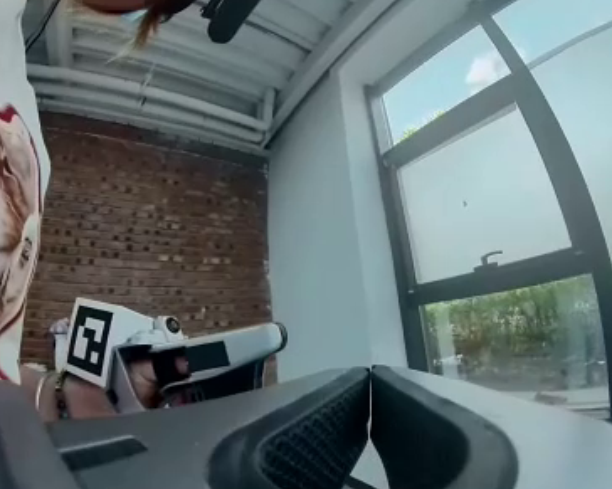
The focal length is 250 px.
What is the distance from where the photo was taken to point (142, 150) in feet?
6.122

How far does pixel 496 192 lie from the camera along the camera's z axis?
0.926 m

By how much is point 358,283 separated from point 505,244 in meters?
0.714

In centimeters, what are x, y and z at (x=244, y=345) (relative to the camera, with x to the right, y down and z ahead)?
(-5.1, 8.0, 20.1)

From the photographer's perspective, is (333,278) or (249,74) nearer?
(333,278)

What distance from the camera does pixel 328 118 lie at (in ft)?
5.296

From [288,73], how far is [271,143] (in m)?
0.701

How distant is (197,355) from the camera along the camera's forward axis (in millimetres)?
186

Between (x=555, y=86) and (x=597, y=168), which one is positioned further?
(x=555, y=86)

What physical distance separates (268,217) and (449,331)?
1.743 metres

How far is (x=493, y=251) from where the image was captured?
0.928 meters

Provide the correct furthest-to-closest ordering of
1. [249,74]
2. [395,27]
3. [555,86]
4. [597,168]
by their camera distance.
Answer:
[249,74] → [395,27] → [555,86] → [597,168]

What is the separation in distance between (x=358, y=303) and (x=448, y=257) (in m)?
0.508

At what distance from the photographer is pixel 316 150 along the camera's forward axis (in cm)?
169.0

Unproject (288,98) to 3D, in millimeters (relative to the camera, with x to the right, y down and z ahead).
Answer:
(-189, -1207, 1970)

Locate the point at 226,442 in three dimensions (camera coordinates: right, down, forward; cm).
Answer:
(-2.2, 4.9, 5.6)

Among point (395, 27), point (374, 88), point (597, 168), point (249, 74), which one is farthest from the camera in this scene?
point (249, 74)

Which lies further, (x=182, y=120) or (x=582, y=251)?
(x=182, y=120)

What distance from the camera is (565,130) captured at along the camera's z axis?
25.54 inches

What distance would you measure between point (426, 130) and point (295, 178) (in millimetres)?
1024

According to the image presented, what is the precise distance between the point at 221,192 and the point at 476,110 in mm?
1958

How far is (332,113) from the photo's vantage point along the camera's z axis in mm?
1588

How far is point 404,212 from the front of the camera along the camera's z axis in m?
1.373
